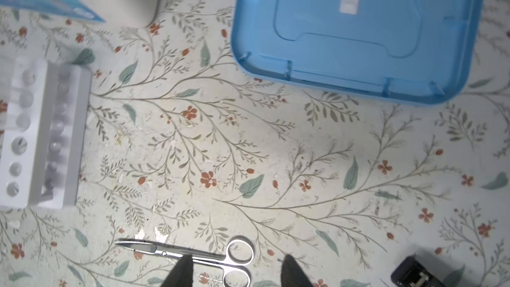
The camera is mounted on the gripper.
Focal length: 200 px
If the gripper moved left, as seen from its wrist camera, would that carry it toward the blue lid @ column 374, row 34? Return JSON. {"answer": "no"}
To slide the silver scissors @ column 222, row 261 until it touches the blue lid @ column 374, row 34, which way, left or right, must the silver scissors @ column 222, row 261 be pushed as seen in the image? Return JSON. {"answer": "right"}
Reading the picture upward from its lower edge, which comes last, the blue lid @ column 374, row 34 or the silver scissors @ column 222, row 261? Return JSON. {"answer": "the blue lid"}
